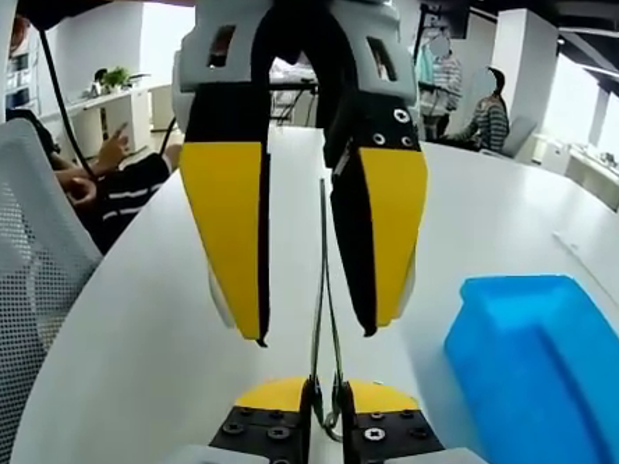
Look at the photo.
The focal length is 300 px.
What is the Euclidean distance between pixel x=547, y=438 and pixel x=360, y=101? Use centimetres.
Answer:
21.0cm.
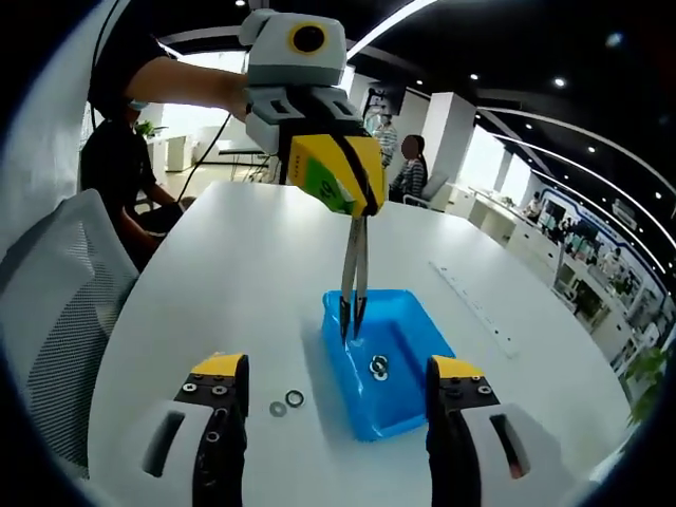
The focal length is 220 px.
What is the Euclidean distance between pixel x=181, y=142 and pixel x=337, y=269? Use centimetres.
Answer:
413.9cm.
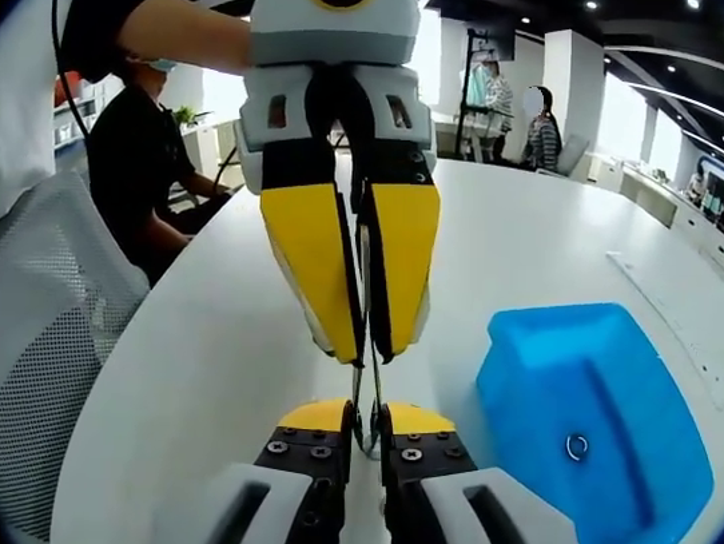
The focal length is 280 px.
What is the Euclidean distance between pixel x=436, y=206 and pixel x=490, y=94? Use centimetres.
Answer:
205.9cm.
